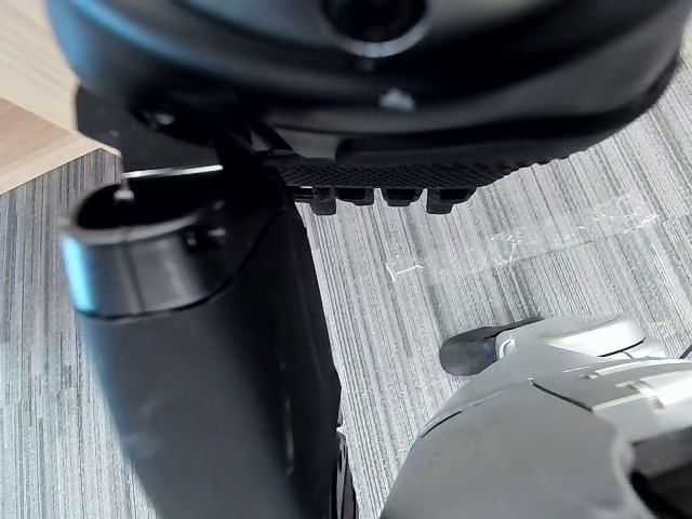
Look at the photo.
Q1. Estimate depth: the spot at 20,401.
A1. 79.5 centimetres

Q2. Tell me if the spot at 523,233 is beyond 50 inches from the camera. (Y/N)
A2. N

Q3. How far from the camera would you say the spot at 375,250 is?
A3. 61.4 centimetres

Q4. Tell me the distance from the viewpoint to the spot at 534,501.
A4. 6.8 centimetres

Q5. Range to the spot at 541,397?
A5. 10.0 centimetres

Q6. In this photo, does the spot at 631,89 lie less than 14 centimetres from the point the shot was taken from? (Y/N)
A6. Y

